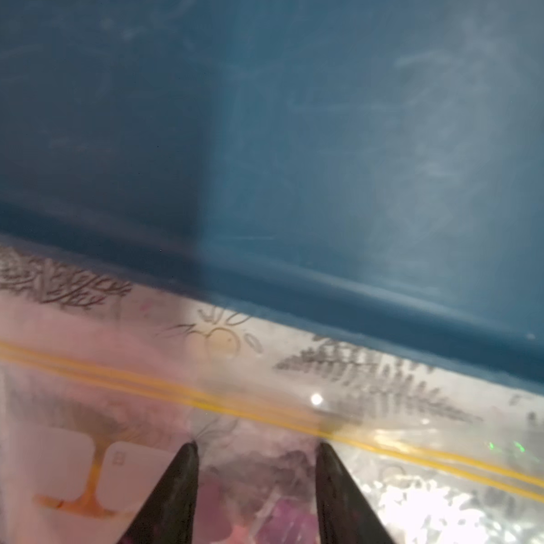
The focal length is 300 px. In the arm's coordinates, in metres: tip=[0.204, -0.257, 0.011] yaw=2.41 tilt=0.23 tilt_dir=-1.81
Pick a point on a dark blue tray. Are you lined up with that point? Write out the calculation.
Dark blue tray: at (416, 178)
Going straight down, the gripper lands at: (259, 453)
Error right in the image: about 0.037 m
Error up in the image: about 0.076 m
Image right, in the arm's axes = (cos(yaw), sin(yaw)) = (cos(2.41), sin(2.41)) = (-0.744, 0.668)
Image up, in the arm's axes = (-sin(yaw), cos(yaw)) = (-0.668, -0.744)
Move = error right * image right + error up * image up = 0.037 * (-0.744, 0.668) + 0.076 * (-0.668, -0.744) = (-0.078, -0.032) m
New position = tip + move = (0.204, -0.257) + (-0.078, -0.032) = (0.126, -0.289) m
Distance to move = sqrt((-0.078)^2 + (-0.032)^2) = 0.084 m
Lined up (within 0.02 m)? 0.084 >= 0.02, so no
